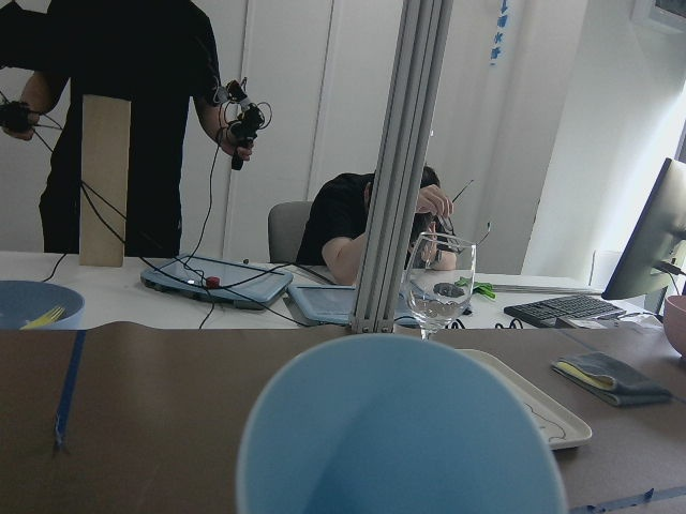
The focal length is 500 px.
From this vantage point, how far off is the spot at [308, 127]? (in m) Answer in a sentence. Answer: The z-distance from the camera to the spot at [308, 127] is 2.581 m.
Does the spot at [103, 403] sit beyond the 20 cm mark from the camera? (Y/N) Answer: Y
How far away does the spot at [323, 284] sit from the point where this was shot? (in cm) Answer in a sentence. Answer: The spot at [323, 284] has a depth from the camera of 125.5 cm.
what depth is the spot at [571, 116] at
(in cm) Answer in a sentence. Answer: The estimated depth of the spot at [571, 116] from the camera is 232.6 cm.
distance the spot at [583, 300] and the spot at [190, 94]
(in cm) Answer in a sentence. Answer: A straight line from the spot at [583, 300] to the spot at [190, 94] would be 124.2 cm long.
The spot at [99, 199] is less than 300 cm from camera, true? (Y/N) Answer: Y
